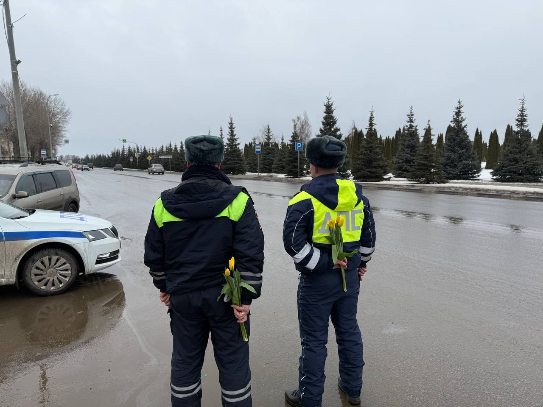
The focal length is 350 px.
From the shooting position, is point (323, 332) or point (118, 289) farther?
point (118, 289)

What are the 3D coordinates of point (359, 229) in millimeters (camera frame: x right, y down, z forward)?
(678, 205, 2691)

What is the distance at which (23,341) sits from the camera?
362 cm

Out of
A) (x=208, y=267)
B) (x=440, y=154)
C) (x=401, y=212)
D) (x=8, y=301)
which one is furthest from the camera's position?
(x=440, y=154)

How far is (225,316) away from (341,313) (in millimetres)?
925

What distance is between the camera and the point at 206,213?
2131 mm

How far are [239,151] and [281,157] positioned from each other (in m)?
6.33

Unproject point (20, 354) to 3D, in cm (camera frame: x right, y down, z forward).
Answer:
(-244, 147, 338)

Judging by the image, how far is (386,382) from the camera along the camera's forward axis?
2.90 metres

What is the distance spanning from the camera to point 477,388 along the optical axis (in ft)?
9.22

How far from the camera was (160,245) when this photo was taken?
89.9 inches

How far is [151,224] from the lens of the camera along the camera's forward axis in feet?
7.42

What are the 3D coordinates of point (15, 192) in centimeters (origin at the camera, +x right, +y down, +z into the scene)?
(-553, -23, 751)

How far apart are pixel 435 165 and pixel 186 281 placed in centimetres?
2839

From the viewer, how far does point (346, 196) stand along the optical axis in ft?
8.37

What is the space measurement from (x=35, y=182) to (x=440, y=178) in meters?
26.4

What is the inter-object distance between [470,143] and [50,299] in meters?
32.5

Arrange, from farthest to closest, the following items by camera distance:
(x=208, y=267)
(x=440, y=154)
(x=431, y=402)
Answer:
(x=440, y=154), (x=431, y=402), (x=208, y=267)

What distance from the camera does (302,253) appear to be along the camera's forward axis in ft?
8.13

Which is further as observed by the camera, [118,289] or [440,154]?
[440,154]

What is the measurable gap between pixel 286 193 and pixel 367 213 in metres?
16.6

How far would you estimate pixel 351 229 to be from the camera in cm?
264
